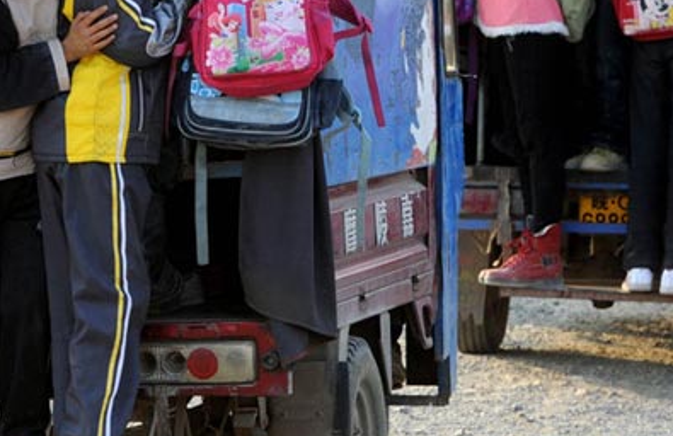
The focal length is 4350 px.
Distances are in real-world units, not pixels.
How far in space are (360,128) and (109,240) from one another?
50.8 inches

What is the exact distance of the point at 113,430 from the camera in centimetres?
1160

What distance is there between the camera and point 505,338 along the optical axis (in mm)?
21863

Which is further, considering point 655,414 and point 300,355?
point 655,414

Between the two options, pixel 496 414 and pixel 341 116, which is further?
pixel 496 414

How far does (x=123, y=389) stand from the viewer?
11.6m

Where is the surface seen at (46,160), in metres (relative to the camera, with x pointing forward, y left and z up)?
(11.86, 0.79, 0.16)

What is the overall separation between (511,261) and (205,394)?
767cm

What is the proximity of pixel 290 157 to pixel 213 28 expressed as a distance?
1.53 feet

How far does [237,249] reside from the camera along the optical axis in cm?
1262

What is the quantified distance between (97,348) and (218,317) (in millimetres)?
550

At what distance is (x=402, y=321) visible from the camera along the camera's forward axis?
14.5 meters

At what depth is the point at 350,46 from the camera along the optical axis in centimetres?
1260

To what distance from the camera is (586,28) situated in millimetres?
19664

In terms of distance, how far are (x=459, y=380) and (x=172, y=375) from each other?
307 inches

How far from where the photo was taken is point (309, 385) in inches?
492

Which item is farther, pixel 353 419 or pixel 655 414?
pixel 655 414

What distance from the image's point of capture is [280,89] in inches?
445

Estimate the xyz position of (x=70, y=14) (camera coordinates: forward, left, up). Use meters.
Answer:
(11.91, 0.73, 0.56)

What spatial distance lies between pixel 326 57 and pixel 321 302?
844 mm

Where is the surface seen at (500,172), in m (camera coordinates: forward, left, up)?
(20.14, -0.76, 0.21)
